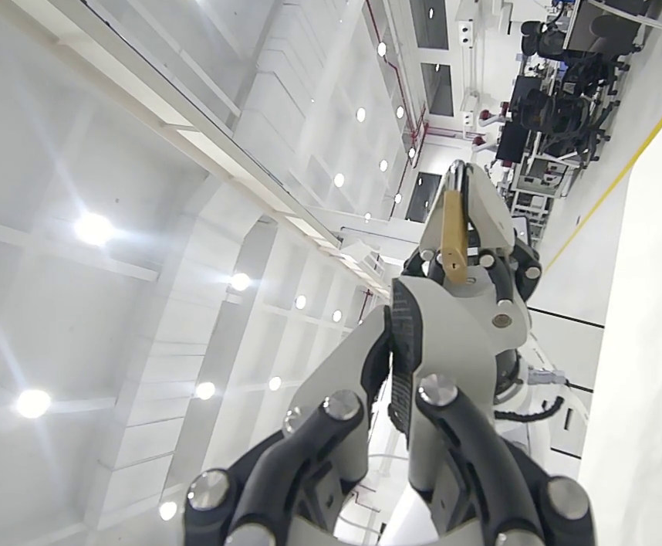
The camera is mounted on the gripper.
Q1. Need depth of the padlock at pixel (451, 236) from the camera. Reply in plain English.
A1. Maybe 0.19 m.

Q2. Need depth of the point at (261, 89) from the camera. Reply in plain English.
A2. Maybe 3.94 m.

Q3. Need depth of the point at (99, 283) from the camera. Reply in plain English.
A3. Maybe 3.27 m.

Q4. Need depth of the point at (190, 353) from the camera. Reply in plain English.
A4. Maybe 3.88 m.

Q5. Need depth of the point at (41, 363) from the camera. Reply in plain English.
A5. Maybe 2.97 m.

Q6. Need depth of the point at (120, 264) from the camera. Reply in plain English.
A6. Maybe 3.38 m.

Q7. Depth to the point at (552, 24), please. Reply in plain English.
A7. I'd say 3.41 m.

